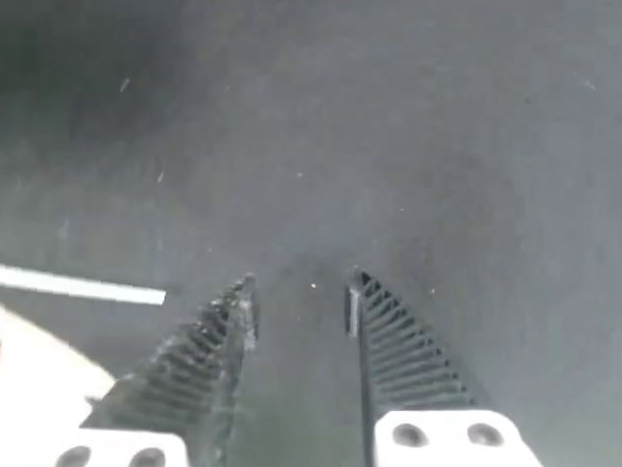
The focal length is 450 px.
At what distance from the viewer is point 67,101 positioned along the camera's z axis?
0.149m

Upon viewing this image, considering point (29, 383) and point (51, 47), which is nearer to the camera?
point (51, 47)

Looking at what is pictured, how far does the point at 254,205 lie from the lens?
0.582 feet

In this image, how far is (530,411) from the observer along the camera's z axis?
0.851 feet

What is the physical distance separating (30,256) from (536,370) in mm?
250

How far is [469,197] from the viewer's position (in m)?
0.207

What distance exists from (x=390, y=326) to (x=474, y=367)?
6.06 inches

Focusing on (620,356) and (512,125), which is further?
(620,356)

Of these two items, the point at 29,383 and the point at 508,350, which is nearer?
the point at 29,383

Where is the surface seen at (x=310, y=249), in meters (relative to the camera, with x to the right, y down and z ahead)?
(0.000, 0.007, 0.190)

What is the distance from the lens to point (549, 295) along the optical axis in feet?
0.785

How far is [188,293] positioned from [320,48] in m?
0.107

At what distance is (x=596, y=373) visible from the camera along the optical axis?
268 mm

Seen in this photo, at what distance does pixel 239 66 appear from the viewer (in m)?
0.162

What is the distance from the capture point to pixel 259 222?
180 millimetres

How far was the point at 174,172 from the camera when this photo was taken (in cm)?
16.5

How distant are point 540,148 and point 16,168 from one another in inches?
8.46

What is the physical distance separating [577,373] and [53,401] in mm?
267

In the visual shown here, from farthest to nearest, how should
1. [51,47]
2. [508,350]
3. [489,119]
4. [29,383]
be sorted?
[508,350]
[489,119]
[29,383]
[51,47]

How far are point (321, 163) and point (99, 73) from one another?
85mm

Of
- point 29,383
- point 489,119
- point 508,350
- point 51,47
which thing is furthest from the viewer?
point 508,350

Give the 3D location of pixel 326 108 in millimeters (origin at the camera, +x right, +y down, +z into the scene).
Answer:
(6, -49, 176)

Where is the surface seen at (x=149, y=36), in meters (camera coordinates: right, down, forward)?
(-0.054, -0.066, 0.151)
